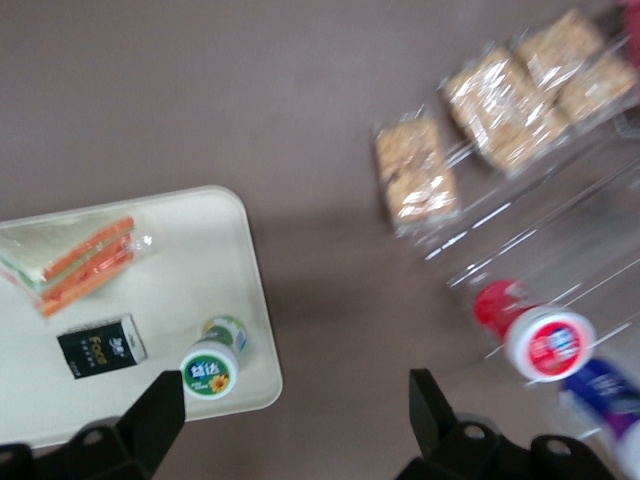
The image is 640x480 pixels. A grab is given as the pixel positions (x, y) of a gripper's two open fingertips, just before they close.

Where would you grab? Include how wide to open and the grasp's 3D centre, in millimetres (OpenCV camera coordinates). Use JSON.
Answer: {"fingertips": [[180, 343], [250, 369]], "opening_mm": 72, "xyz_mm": [-105, 113, 372]}

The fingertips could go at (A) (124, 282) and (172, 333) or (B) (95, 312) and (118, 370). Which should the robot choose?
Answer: B

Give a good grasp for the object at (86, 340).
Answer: [[110, 307], [124, 370]]

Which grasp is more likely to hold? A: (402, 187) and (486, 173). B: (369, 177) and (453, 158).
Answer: B

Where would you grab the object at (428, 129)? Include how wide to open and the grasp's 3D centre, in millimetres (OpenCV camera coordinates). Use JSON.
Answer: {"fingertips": [[370, 183], [453, 162]], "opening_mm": 87, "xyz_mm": [88, -68, 387]}

